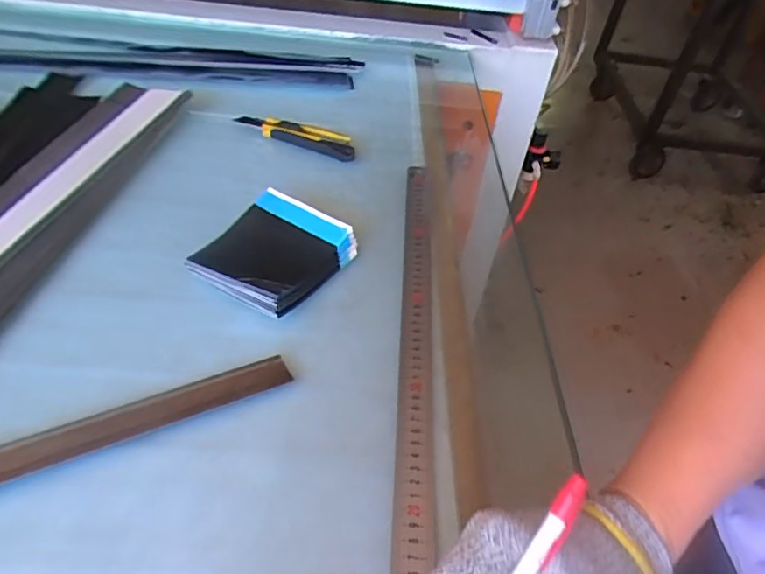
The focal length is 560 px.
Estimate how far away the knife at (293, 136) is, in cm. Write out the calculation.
Edges: (234, 118), (355, 156)
True size across the line of sight ≈ 15.7 cm
Apparent size = √((355 - 234)² + (156 - 118)²) = 127 px
Distance = focal length × true size / apparent size = 560 × 15.7 / 127 = 69.2 cm
